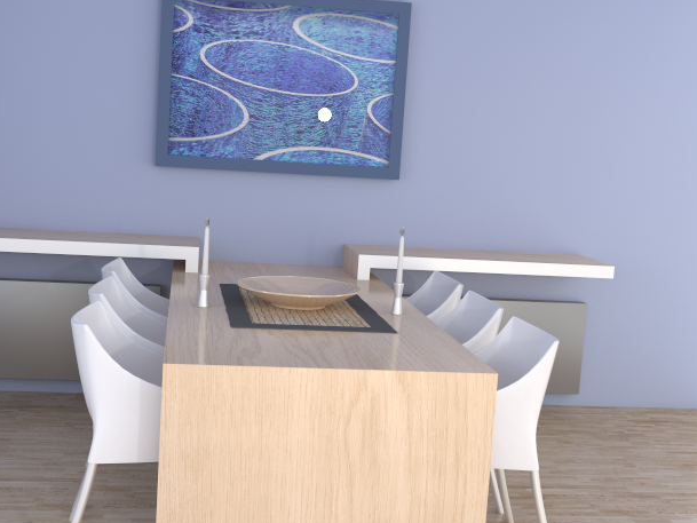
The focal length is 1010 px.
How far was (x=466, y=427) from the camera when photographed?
3.09m

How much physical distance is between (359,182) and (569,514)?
6.87 ft

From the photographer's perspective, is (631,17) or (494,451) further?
(631,17)

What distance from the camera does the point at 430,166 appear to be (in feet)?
17.6

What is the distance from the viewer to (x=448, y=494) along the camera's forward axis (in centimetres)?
311

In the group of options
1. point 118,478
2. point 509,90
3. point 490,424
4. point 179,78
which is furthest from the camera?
point 509,90

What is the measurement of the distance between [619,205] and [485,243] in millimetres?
771

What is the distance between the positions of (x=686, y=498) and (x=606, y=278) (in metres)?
1.61

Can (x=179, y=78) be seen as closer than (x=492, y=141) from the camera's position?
Yes

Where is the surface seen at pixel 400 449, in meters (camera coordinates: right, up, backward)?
(0.15, -0.57, -3.07)

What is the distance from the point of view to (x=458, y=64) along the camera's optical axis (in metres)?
5.31

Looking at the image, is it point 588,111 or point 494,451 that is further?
point 588,111

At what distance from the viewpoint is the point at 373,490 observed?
10.1 feet

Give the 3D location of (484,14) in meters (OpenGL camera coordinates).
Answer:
(0.71, 1.29, -5.30)

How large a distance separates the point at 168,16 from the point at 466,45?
1538 millimetres

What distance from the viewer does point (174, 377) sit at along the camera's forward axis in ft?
9.62

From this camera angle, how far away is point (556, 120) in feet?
17.8

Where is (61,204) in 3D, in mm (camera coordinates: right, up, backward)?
(-1449, 289, -5087)

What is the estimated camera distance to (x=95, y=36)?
5.01 m

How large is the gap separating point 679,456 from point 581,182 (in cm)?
153

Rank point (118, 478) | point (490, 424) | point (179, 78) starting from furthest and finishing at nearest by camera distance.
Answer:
point (179, 78) → point (118, 478) → point (490, 424)

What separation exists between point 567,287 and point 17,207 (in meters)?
2.93

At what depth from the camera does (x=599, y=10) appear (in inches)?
212
